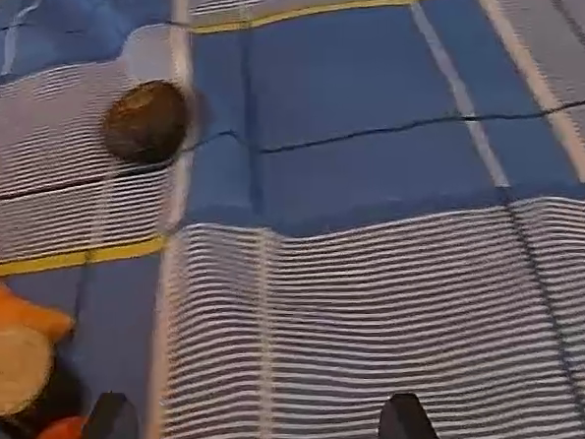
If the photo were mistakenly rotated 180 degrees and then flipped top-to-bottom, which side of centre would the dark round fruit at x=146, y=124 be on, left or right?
Right
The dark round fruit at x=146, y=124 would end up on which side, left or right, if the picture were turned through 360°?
Left
